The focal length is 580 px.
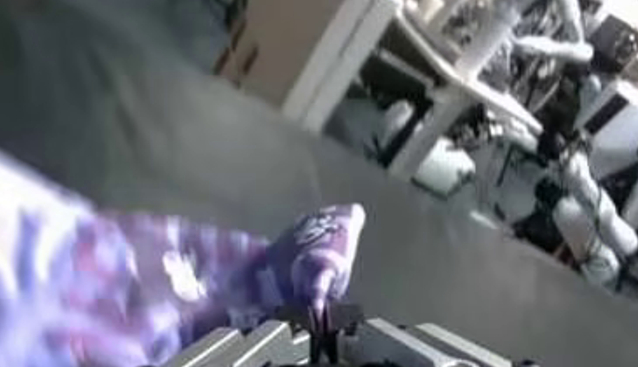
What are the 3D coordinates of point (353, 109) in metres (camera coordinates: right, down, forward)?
(0.209, -0.455, 3.523)

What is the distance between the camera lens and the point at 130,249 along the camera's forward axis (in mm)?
312

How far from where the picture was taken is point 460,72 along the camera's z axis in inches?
57.20

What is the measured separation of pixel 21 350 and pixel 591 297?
665 mm

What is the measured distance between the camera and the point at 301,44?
1.281m

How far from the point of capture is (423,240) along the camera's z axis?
1.852 ft

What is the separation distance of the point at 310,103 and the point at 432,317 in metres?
0.863

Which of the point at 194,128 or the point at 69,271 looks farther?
the point at 194,128

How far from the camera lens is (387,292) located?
0.448m

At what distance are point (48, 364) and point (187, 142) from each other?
9.29 inches

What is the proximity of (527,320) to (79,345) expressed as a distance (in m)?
0.436

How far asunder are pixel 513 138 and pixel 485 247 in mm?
1794

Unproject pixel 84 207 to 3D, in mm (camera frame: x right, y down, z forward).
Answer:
(-134, 13, 321)

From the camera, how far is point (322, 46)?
1.198 metres

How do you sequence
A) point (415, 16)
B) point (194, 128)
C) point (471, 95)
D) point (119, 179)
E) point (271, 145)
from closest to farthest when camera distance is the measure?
point (119, 179), point (194, 128), point (271, 145), point (471, 95), point (415, 16)

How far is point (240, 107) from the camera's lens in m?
0.551

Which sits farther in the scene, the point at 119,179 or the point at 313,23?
the point at 313,23

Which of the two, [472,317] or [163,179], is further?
[472,317]

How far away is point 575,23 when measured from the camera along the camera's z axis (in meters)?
2.695

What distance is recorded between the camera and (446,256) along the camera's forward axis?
56.5 cm

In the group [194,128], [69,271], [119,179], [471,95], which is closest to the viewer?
[69,271]

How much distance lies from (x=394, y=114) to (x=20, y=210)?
2.997m

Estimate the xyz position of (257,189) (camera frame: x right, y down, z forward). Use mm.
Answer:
(-49, 5, 454)
